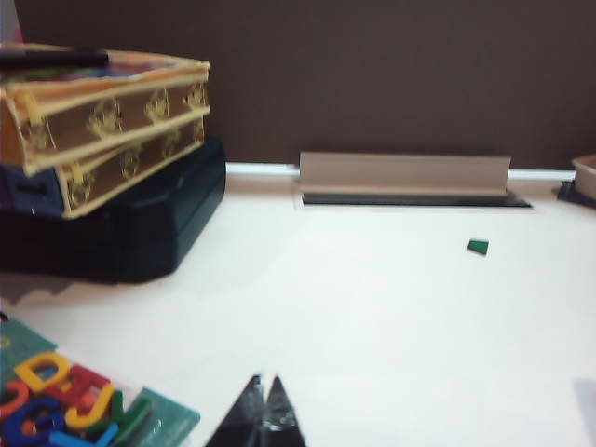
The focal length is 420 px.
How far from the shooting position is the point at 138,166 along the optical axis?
0.444 metres

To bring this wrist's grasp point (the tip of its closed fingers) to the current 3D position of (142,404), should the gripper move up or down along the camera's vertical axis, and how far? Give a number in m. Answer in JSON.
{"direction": "down", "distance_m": 0.073}

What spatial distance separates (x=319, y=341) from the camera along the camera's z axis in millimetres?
371

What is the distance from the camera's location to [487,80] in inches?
27.75

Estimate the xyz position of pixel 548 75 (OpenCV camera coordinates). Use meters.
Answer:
(0.405, -0.248, 0.707)

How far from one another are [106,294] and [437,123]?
0.583m

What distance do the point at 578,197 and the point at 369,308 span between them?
51.0cm

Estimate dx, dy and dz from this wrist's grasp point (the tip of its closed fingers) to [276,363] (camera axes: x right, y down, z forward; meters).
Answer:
(-0.015, 0.076, 0.250)

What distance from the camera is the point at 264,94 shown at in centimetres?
69.5

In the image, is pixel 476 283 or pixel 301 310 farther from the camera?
pixel 476 283

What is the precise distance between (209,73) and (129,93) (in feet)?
0.992

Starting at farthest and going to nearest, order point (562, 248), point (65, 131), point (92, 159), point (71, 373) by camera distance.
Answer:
point (562, 248) > point (92, 159) > point (65, 131) > point (71, 373)

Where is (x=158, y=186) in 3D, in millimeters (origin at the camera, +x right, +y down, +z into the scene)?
(-150, -39, 433)

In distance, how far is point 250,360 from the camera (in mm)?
346

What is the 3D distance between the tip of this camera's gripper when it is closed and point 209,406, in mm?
237

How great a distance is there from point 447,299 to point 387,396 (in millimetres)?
155

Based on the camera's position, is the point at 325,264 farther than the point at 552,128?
No

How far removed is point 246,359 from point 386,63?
53.0cm

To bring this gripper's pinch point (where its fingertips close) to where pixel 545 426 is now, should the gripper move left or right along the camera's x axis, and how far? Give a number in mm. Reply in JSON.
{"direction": "right", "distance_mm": 181}

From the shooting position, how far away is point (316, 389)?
1.060 feet

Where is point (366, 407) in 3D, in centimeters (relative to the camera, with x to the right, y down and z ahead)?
(4.4, 13.4, 31.1)

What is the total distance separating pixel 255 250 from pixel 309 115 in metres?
0.305

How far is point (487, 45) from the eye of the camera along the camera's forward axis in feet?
2.223

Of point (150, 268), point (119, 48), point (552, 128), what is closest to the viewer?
point (150, 268)

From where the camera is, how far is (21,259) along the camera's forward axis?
0.426m

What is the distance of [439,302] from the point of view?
17.09 inches

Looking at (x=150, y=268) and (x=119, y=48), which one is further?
(x=119, y=48)
